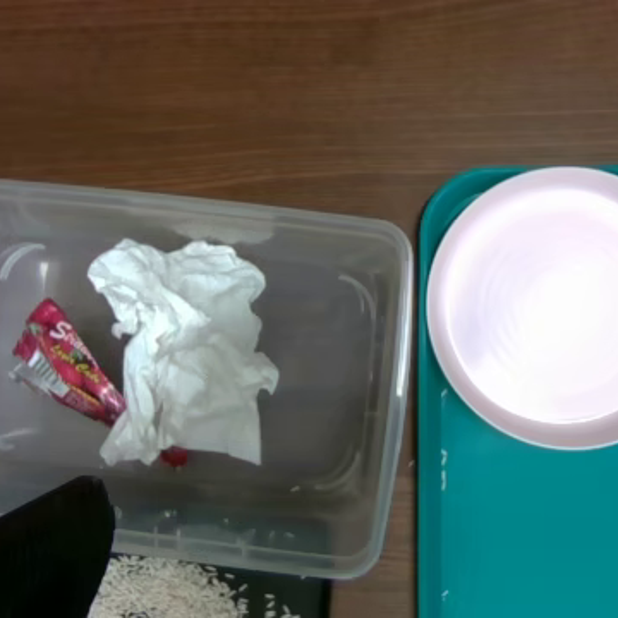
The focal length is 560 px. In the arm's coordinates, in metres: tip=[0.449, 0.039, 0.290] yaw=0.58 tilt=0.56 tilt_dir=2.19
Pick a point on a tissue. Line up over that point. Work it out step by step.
Tissue: pixel (181, 351)
Where the gripper would land: (388, 414)
Offset right in the image ≈ -0.122 m
Offset up in the image ≈ 0.033 m
Image right, in the arm's axes = (cos(yaw), sin(yaw)) = (cos(0.58), sin(0.58)) = (0.836, 0.548)
Image up, in the arm's axes = (-sin(yaw), cos(yaw)) = (-0.548, 0.836)
Move = offset right · image right + offset up · image up = -0.122 · (0.836, 0.548) + 0.033 · (-0.548, 0.836) = (-0.120, -0.039) m
New position = tip + move = (0.449, 0.039) + (-0.120, -0.039) = (0.329, 0.000) m
Distance to move = √((-0.120)² + (-0.039)²) = 0.126 m
Lined up already (within 0.02 m)? 0.126 ≥ 0.02, so no
